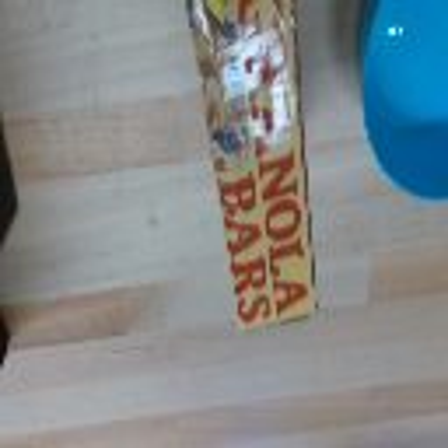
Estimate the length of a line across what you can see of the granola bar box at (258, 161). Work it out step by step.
Real size ≈ 3.3 cm
Opposite edges: (215, 165), (302, 159)
Apparent size = √((302 - 215)² + (165 - 159)²) = 87 px
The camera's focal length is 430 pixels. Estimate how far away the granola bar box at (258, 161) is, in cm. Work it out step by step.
Depth = focal length × real size / apparent size = 430 × 3.3 / 87 = 16.3 cm
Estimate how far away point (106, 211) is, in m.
0.316
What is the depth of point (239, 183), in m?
0.167
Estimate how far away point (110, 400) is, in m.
0.391
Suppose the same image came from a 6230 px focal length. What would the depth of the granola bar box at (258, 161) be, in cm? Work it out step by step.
Depth = focal length × real size / apparent size = 6230 × 3.3 / 87 = 236.3 cm
